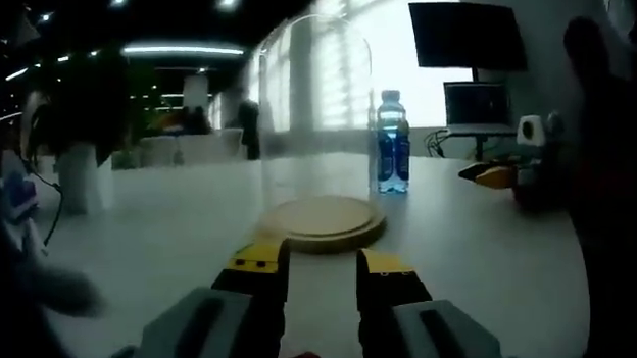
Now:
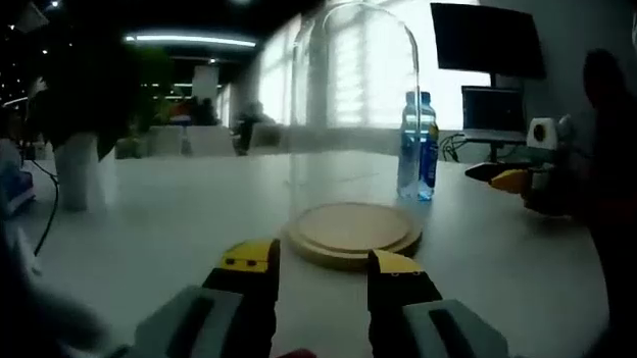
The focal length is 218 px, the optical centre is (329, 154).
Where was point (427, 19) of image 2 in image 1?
[407, 19]
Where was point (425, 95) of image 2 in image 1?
[394, 93]
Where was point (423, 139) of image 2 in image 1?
[393, 134]
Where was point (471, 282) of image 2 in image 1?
[432, 262]
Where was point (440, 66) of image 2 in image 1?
[420, 65]
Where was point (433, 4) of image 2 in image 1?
[411, 4]
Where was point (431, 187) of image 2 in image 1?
[405, 180]
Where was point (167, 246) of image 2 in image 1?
[163, 240]
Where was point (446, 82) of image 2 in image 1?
[427, 79]
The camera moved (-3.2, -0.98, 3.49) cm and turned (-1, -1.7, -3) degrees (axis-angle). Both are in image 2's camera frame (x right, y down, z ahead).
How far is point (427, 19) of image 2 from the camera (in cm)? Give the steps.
Match in image 1: (407, 19)
Lens distortion: too large to triangulate
Depth ≈ 136.3 cm
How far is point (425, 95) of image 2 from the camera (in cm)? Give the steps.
Match in image 1: (394, 93)
Lens distortion: too large to triangulate
Depth ≈ 39.5 cm
